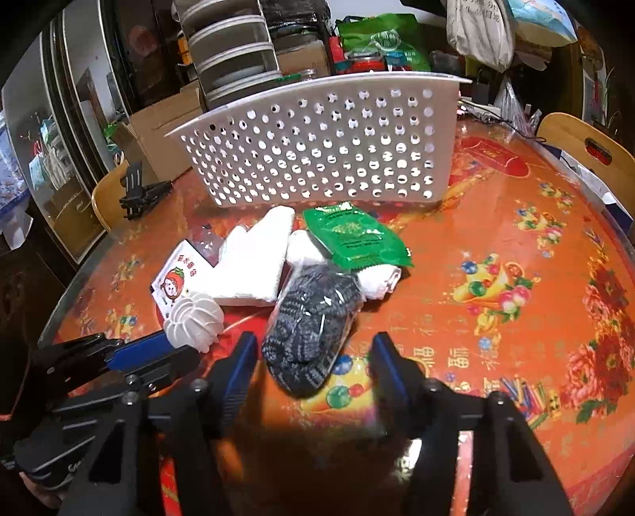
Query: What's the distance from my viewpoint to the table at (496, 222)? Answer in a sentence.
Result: Relative to the camera, the table at (496, 222) sits at a depth of 7.2 inches.
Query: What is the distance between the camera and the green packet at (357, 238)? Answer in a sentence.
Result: The distance from the camera to the green packet at (357, 238) comes out to 6.1 inches.
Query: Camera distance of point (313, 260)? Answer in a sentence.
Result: Point (313, 260) is at a depth of 6.3 inches.
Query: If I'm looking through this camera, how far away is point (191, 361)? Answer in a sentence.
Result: The z-distance from the camera to point (191, 361) is 5.2 inches.
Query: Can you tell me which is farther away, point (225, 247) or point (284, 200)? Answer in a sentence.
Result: Of point (225, 247) and point (284, 200), the one farther from the camera is point (284, 200).
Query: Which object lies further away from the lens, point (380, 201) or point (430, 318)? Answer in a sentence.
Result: Looking at point (380, 201) and point (430, 318), the one further back is point (380, 201).
